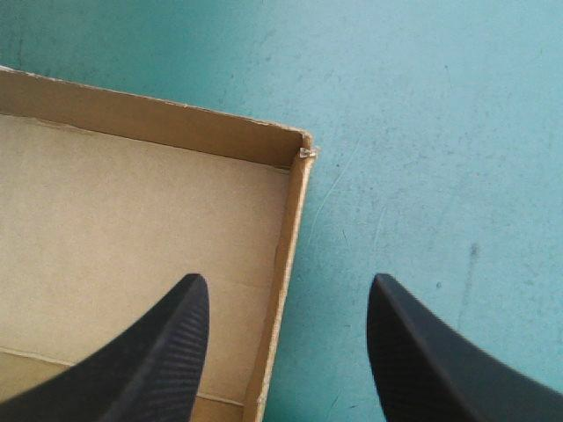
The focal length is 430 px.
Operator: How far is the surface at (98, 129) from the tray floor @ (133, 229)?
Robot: 81 mm
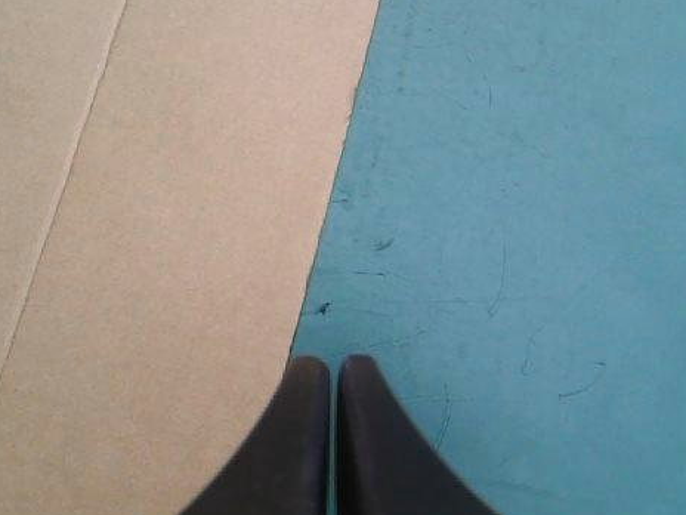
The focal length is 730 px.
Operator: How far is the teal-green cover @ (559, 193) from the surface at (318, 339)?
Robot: 108 mm
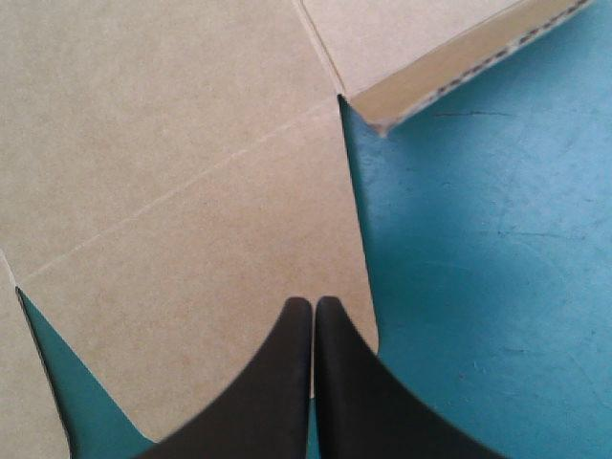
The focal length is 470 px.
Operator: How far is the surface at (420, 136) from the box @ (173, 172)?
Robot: 100 mm
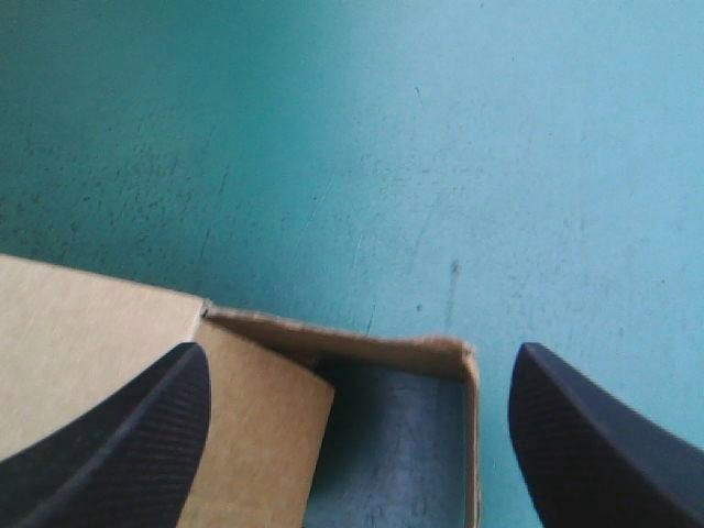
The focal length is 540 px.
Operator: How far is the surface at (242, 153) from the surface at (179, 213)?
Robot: 70 mm
